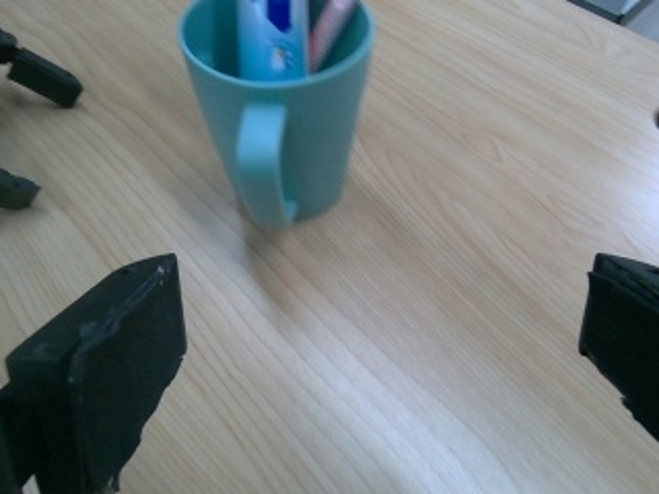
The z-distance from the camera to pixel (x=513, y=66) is 0.348 m.
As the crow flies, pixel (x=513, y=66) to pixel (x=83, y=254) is 0.332 m.
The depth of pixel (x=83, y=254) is 0.252 m.
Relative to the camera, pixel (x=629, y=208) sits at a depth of 0.270 m.
